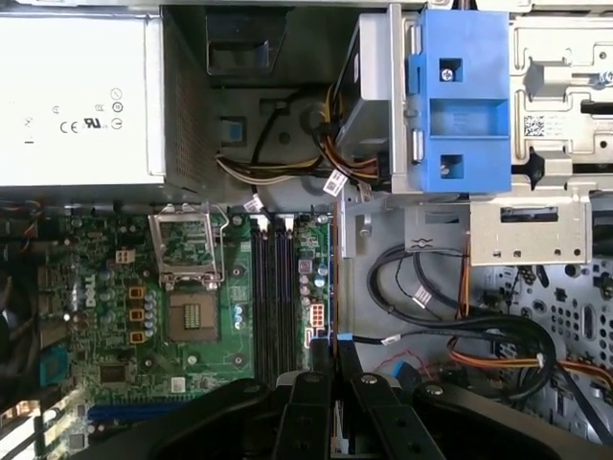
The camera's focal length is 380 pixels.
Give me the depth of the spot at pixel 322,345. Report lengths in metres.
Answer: 0.156m
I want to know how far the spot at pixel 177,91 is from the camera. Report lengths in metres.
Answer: 0.196m
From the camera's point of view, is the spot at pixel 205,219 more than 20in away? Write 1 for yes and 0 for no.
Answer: 0
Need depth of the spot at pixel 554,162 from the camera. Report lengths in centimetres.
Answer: 17.4cm
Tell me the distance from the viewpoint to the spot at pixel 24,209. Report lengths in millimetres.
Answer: 254mm
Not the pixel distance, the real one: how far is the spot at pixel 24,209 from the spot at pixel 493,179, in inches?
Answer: 11.4in
